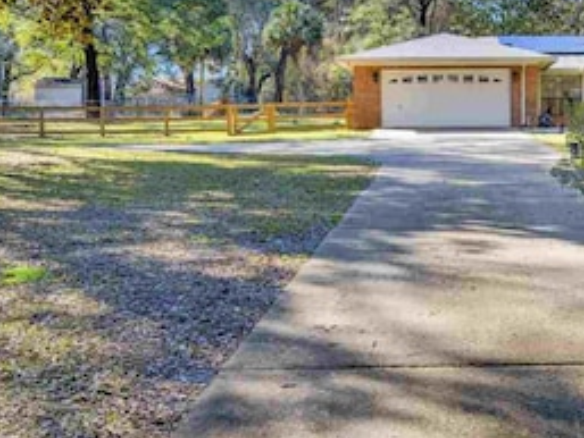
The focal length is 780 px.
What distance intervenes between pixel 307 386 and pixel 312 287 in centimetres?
183

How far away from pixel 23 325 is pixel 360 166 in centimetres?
942

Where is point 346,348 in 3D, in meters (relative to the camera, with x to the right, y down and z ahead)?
(0.29, 0.66, 4.10)

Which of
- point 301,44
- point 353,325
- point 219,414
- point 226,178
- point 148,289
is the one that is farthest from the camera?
point 301,44

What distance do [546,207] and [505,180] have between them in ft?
8.99

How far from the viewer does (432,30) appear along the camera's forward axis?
37739 millimetres

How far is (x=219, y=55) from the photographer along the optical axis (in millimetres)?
47129

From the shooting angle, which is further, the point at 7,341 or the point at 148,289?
the point at 148,289

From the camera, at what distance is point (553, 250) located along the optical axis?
242 inches

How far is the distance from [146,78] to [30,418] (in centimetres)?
5272

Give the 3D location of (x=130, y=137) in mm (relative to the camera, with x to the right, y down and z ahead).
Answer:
(-4671, -2534, 24726)

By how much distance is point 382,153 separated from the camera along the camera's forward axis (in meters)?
16.7

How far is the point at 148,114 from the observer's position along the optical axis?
30581 millimetres

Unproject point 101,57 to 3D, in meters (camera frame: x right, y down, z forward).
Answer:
(-7.93, -7.00, 35.14)

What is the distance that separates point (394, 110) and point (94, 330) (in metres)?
21.6

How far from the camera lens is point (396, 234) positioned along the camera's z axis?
7.18 metres

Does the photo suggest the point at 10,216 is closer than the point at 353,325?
No

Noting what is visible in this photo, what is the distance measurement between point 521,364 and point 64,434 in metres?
1.95

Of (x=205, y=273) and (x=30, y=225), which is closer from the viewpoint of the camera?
(x=205, y=273)

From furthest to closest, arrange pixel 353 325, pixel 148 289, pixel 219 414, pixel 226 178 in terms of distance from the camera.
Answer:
pixel 226 178 → pixel 148 289 → pixel 353 325 → pixel 219 414

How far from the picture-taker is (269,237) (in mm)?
7297

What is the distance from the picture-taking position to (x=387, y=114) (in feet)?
83.5

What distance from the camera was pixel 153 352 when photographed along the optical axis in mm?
4231
